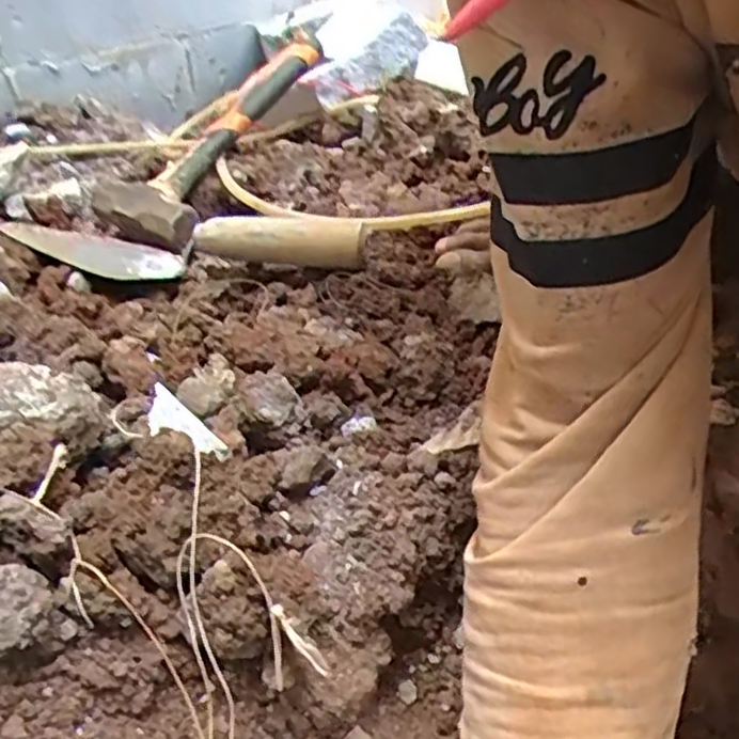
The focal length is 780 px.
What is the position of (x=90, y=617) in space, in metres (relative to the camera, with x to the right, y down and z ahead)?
(-0.117, 0.104, 0.328)

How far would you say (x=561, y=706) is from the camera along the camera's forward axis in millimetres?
286

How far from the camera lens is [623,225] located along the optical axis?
268 mm

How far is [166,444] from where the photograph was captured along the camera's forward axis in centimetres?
34.4

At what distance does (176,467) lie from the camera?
342 millimetres

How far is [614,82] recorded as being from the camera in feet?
0.828

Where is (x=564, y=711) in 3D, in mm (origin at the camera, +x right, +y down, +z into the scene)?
(71, 125, 286)

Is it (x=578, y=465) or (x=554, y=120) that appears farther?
(x=578, y=465)

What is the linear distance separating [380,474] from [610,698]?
0.147 meters

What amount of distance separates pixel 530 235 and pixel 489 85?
5.6cm

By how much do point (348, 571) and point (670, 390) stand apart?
165mm

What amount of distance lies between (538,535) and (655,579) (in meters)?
0.047

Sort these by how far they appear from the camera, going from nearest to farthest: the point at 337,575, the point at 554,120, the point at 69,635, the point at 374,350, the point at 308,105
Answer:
the point at 554,120, the point at 69,635, the point at 337,575, the point at 374,350, the point at 308,105

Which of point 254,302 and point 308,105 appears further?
point 308,105

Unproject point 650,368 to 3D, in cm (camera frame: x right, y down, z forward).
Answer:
(10.6, 0.0, 29.5)

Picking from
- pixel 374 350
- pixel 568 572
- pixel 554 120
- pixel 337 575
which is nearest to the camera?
pixel 554 120

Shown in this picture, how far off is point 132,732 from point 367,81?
79.0 centimetres

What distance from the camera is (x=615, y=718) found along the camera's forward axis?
0.285m

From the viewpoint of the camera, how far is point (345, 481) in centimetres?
38.3

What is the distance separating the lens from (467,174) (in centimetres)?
68.0

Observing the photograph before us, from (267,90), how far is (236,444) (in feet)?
1.580

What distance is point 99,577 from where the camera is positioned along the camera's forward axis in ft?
1.099

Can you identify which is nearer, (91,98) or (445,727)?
(445,727)
